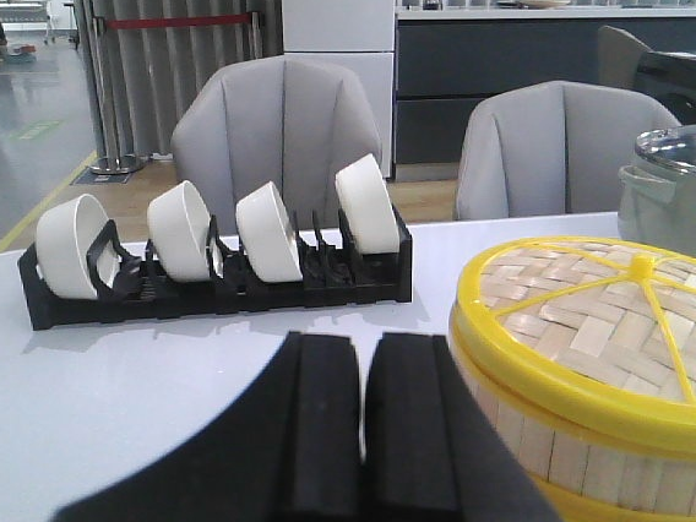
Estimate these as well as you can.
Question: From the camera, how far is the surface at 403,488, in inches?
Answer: 2.9

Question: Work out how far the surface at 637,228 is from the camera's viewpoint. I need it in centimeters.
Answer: 73.7

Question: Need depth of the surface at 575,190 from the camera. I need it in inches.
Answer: 43.1

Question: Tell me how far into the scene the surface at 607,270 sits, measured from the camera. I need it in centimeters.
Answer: 38.7

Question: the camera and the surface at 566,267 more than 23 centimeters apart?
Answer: yep

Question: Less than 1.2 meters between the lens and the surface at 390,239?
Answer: yep

